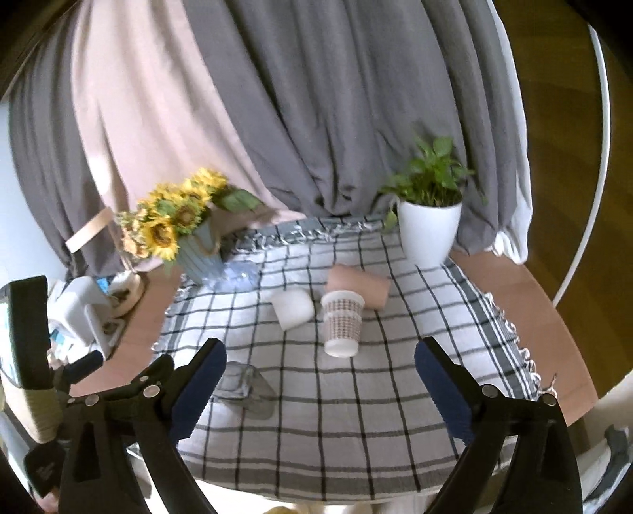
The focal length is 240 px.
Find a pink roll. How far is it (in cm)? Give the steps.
Pixel: (362, 287)
Edge pixels: (327, 277), (387, 297)
Span in pixels = sqrt((387 - 327)**2 + (297 - 277)**2) = 63 px
Real span ~ 10.8 cm
Distance = focal length * real span / span in pixels = 240 * 10.8 / 63 = 41.1 cm
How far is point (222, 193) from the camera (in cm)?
53.4
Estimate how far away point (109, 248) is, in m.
0.696
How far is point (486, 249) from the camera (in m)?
0.498
